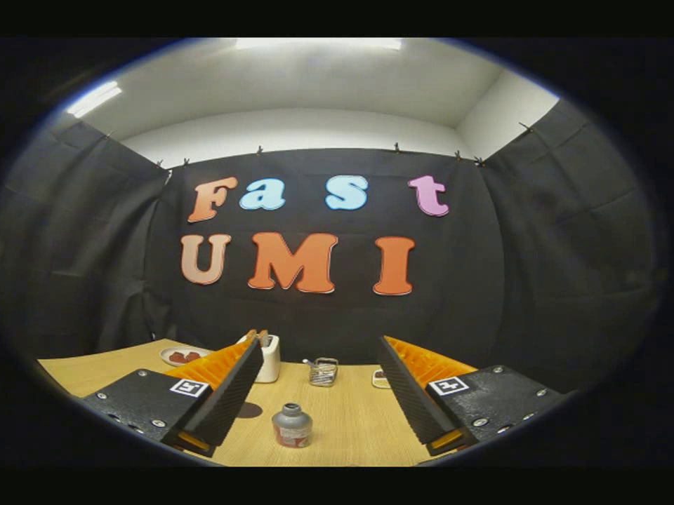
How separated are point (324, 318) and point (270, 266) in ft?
1.18

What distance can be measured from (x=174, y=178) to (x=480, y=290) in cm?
190.1

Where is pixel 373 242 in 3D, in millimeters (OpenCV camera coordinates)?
(167, -53, 1027)

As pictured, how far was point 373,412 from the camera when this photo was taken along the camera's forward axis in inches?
19.40

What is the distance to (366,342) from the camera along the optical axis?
937mm

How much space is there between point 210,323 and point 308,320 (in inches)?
19.69

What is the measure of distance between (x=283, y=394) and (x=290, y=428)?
332mm

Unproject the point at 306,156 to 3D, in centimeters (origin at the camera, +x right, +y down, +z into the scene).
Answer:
(-15.4, -60.2, 113.9)

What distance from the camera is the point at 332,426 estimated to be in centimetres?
41.6

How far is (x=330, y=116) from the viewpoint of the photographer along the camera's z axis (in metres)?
1.78

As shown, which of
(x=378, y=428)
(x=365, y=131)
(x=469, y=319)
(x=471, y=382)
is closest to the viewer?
(x=471, y=382)

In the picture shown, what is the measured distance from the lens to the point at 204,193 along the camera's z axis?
1.10m

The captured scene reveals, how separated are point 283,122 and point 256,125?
0.25 metres

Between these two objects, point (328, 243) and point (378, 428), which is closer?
point (378, 428)

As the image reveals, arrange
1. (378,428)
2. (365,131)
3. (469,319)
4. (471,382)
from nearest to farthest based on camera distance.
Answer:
1. (471,382)
2. (378,428)
3. (469,319)
4. (365,131)

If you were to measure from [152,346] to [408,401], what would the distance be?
3.921 feet

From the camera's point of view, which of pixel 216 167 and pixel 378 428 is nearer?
pixel 378 428

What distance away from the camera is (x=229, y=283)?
99.5 centimetres

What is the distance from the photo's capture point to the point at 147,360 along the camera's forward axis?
1.899 feet

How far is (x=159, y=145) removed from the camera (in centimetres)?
152.0

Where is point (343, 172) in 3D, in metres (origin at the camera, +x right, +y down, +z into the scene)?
(0.041, -0.465, 1.108)

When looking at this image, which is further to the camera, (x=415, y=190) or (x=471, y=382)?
(x=415, y=190)

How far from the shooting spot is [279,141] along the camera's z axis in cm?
163.2
